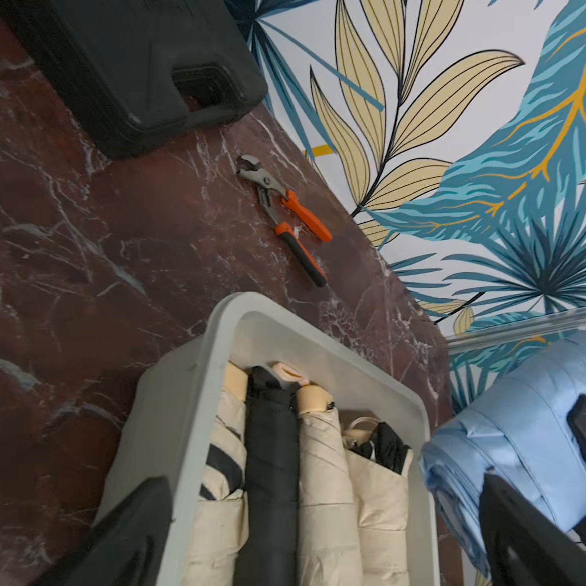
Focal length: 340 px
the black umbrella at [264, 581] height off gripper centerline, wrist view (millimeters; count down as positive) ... 180
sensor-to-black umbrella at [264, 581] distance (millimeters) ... 233
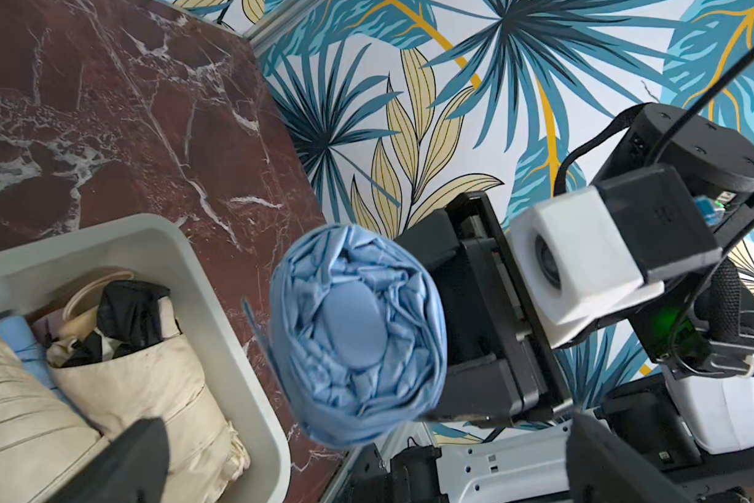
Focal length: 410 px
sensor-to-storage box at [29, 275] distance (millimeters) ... 231
